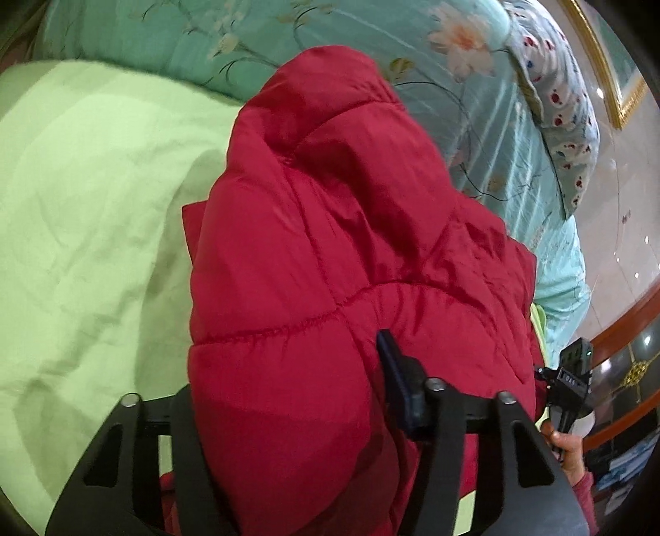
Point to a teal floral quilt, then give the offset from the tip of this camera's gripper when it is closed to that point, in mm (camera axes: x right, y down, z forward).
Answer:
(474,107), offset (205, -248, 105)

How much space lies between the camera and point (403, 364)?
0.087m

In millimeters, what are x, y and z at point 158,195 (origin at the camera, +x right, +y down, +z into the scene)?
(-114, -53, 150)

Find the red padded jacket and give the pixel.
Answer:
(330, 248)

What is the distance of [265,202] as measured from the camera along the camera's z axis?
98 mm

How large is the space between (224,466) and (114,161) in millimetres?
205

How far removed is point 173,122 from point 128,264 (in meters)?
0.140

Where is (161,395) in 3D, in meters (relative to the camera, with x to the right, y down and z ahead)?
(-0.089, 0.071, 0.112)

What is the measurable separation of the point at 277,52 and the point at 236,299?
0.859ft

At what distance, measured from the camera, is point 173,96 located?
184mm

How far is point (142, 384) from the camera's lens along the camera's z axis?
0.108 metres

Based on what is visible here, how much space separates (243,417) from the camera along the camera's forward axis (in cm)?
6.1

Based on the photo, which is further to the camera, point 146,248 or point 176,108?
point 176,108

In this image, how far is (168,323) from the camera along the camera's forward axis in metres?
0.132

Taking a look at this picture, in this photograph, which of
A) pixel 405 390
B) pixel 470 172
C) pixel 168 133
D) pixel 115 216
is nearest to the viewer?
pixel 405 390

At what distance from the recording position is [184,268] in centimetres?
15.1

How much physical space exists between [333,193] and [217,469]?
0.405ft

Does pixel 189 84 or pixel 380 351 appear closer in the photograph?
pixel 380 351

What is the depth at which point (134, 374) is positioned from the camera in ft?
0.349

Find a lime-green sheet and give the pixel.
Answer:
(95, 215)
